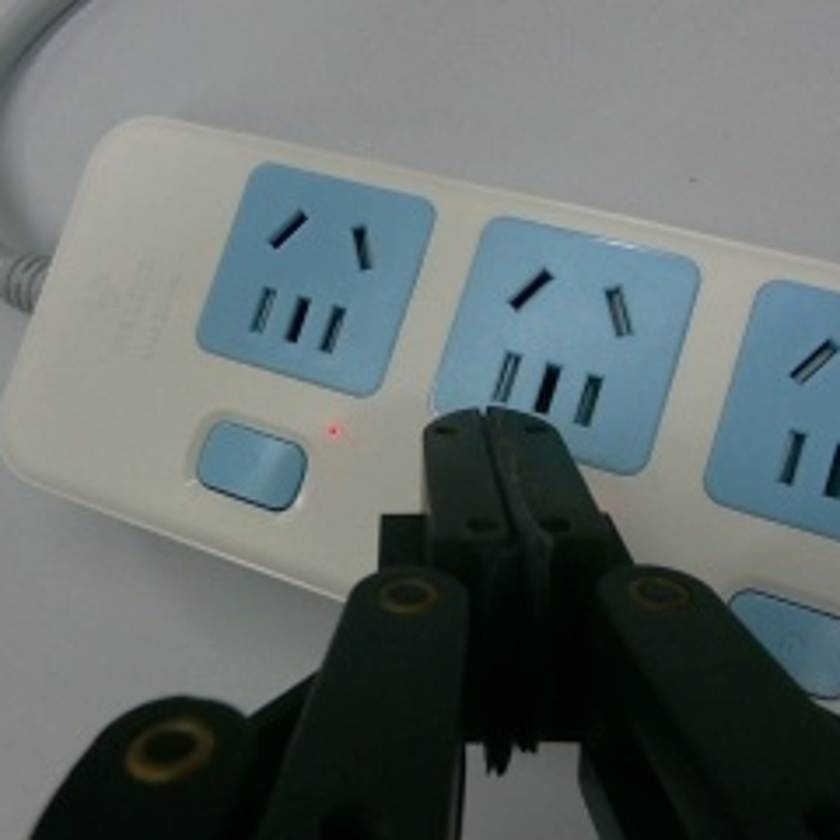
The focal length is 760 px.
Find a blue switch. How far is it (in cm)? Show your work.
Pixel: (250, 463)
Edge pixels: (205, 449), (298, 482)
Apparent span = sqrt((298 - 205)^2 + (482 - 449)^2) = 99 px
True span: about 1.7 cm
Distance from the camera = focal length * true span / apparent span = 760 * 1.7 / 99 = 13.1 cm
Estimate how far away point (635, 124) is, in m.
0.15
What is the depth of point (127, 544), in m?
0.16
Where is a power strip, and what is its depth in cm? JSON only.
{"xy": [838, 428], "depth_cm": 10.6}
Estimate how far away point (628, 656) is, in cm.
6.4
